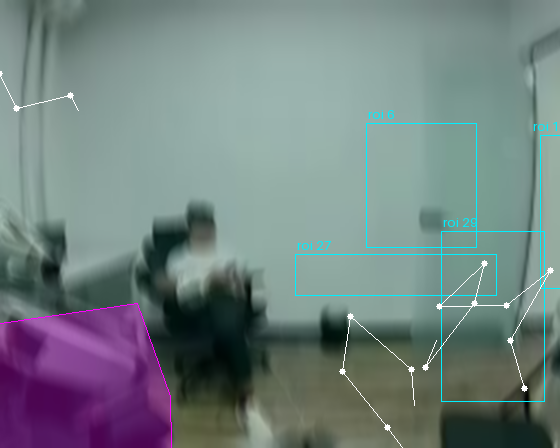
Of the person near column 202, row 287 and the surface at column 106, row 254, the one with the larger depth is the surface at column 106, row 254.
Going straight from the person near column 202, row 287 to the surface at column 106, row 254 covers 1.37 m.
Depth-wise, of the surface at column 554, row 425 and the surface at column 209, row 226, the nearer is the surface at column 554, row 425.
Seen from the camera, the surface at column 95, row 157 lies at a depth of 2.59 m.
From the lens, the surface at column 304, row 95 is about 2.41 m away.
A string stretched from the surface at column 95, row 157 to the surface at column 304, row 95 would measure 1.75 m.
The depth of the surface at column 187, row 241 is 2.33 m.
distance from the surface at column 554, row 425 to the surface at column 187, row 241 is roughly 2.58 m
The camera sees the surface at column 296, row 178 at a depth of 2.45 m.
